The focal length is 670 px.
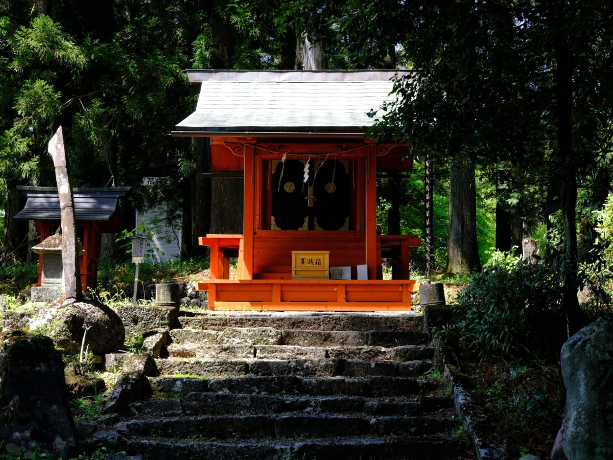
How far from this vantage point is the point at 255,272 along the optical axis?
1197cm

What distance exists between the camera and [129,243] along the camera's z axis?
14.3 meters

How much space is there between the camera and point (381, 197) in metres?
24.1

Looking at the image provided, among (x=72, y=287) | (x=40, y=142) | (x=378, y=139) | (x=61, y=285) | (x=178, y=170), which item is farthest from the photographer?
(x=178, y=170)

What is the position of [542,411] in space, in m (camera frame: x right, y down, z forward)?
(2.08, 1.60, 5.90)

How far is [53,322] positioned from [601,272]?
6.96 m

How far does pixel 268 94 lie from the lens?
13.1 meters

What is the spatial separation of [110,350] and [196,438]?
7.94ft

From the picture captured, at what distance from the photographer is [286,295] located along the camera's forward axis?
11.3 m

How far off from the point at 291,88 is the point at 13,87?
26.5ft

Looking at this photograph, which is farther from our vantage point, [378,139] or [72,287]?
[72,287]

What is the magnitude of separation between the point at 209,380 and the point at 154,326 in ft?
6.56

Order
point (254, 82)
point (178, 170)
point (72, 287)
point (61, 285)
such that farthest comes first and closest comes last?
1. point (178, 170)
2. point (254, 82)
3. point (61, 285)
4. point (72, 287)

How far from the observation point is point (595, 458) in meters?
4.43

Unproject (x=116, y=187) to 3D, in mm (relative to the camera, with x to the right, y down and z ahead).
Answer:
(-3966, -878, 13905)

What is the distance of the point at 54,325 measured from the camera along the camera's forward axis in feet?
25.2

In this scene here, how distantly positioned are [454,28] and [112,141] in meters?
16.0

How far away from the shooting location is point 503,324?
6739mm

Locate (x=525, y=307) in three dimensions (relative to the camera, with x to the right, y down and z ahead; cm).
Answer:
(220, 78, 673)

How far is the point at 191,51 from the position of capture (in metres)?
20.6

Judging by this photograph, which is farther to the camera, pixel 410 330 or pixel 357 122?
pixel 357 122

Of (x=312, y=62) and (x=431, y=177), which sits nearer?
(x=431, y=177)

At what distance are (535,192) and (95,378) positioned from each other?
6009 mm
